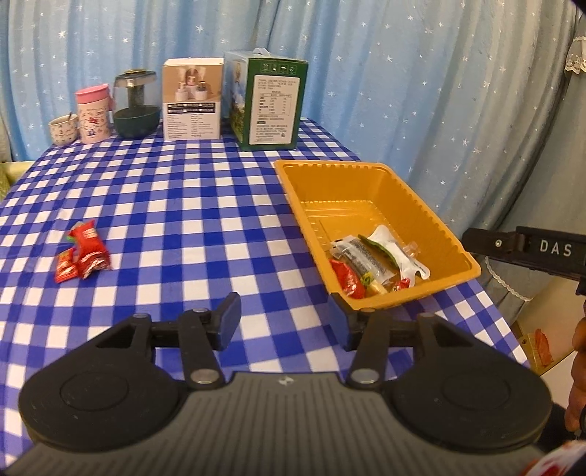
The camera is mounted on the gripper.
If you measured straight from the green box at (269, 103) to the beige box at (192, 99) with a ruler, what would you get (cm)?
Estimated: 17 cm.
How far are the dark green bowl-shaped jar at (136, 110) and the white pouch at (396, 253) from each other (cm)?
It's about 63 cm.
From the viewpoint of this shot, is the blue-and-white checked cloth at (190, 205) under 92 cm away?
Yes
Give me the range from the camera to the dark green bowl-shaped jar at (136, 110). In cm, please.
54 cm.
